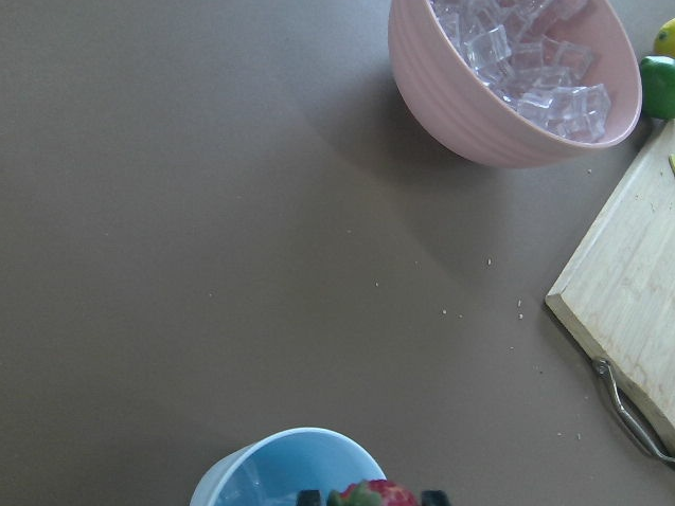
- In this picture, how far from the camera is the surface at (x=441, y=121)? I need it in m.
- The surface at (x=441, y=121) lies at roughly 0.323 meters from the camera.
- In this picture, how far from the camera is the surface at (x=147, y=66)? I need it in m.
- The surface at (x=147, y=66) lies at roughly 0.301 meters from the camera.
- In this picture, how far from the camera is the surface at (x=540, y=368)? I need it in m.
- The surface at (x=540, y=368) lies at roughly 0.359 meters from the camera.
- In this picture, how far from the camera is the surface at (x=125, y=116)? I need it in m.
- The surface at (x=125, y=116) lies at roughly 0.284 meters from the camera.
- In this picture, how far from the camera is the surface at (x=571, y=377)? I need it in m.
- The surface at (x=571, y=377) lies at roughly 0.369 meters from the camera.
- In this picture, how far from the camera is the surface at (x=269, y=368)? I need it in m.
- The surface at (x=269, y=368) lies at roughly 0.273 meters from the camera.
